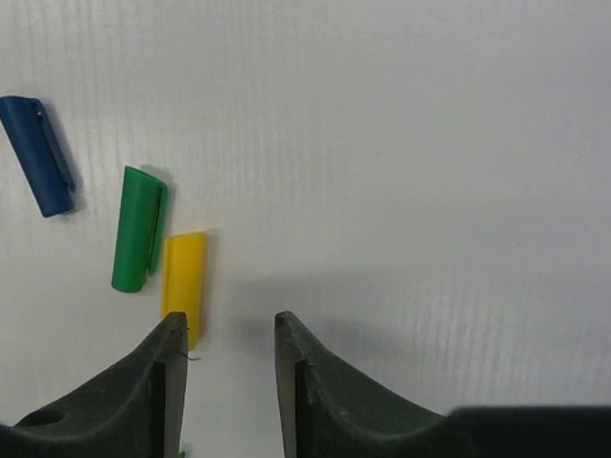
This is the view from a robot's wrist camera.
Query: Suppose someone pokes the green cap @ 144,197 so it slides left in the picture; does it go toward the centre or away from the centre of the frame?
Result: Away from the centre.
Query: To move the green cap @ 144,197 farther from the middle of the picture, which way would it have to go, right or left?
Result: Left.
